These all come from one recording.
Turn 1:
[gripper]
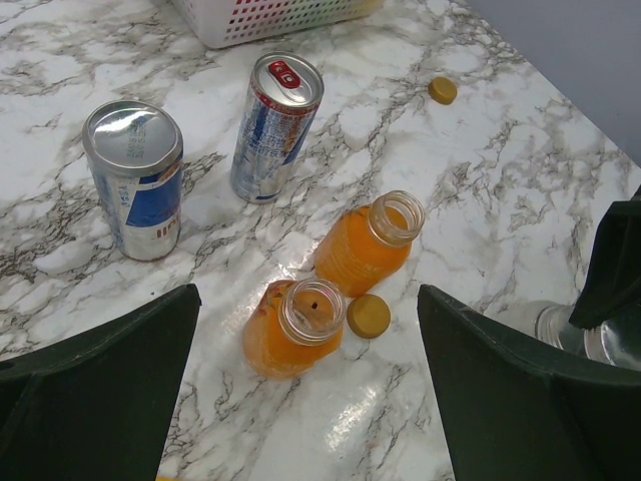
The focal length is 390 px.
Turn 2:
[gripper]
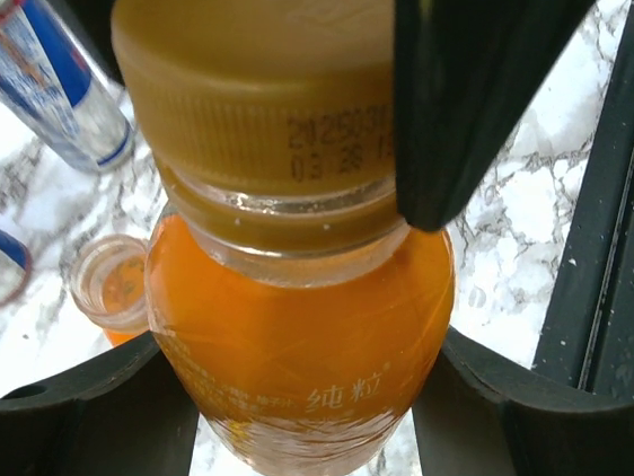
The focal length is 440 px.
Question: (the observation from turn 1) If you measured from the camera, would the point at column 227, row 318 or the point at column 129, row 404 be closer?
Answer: The point at column 129, row 404 sits closer.

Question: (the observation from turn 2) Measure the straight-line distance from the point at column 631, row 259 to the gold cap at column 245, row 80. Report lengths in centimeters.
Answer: About 34.1 cm apart.

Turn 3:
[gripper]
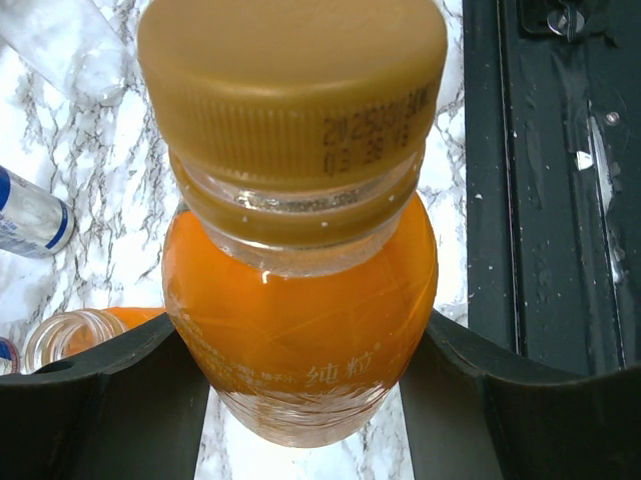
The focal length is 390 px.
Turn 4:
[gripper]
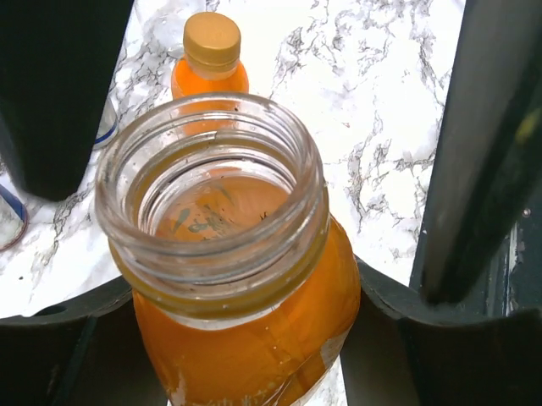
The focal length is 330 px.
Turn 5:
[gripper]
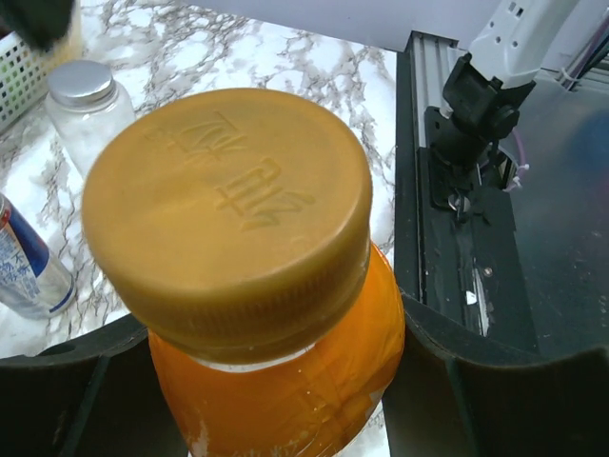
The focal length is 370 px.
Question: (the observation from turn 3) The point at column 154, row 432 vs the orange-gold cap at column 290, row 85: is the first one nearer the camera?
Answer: no

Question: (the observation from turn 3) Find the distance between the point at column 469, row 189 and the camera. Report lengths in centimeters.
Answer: It's about 30.9 cm away.

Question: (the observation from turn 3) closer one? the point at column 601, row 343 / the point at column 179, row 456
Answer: It looks like the point at column 179, row 456 is nearer.

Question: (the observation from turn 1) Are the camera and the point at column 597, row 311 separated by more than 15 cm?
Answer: yes

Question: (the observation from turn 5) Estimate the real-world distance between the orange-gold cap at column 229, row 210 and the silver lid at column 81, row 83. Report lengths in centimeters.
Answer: 35.8 cm or so.

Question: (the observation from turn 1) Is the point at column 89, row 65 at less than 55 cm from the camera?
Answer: yes

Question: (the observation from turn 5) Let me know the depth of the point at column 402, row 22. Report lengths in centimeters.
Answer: 68.7 cm, roughly.

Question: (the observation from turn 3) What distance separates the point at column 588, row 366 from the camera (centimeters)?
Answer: The depth is 26.0 cm.

